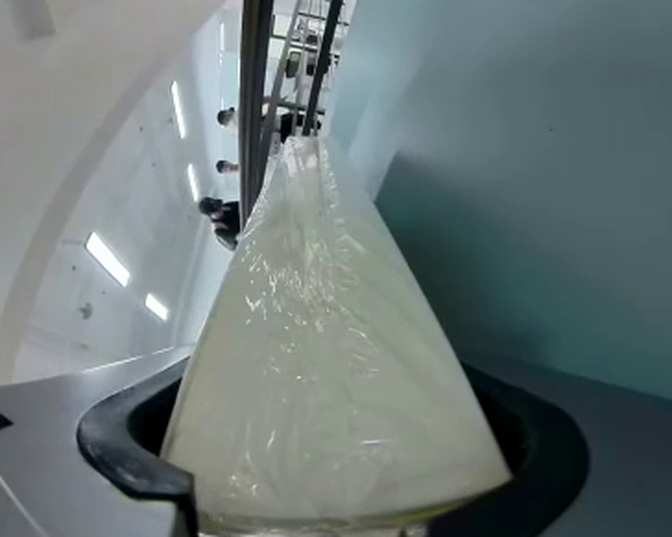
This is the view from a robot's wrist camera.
distance from camera to pixel [530, 170] in centimetres? Answer in a sentence.
I'd say 9.2 centimetres.
Which is nearer to us in this shot, pixel [252, 34] or pixel [538, 82]? Tell me briefly.
Pixel [538, 82], by the look of it.
I want to know how far pixel [510, 59] is from the camera. Use centimetres. Answer in a sentence.
I'd estimate 9.2 centimetres.
distance from camera to pixel [551, 251] in centimetres? Answer in a sentence.
Its depth is about 8.5 centimetres.
what is distance of pixel [471, 163] to the camera
Use centimetres. Tell me briefly.
Roughly 12.7 centimetres from the viewpoint.
i need the depth for pixel [130, 412]
Use centimetres. Tell me briefly.
About 5.9 centimetres.
Judging from the image, how far is pixel [471, 163] from pixel [538, 82] in centimetres? Tell me briefly.
Around 5.1 centimetres, point to point.
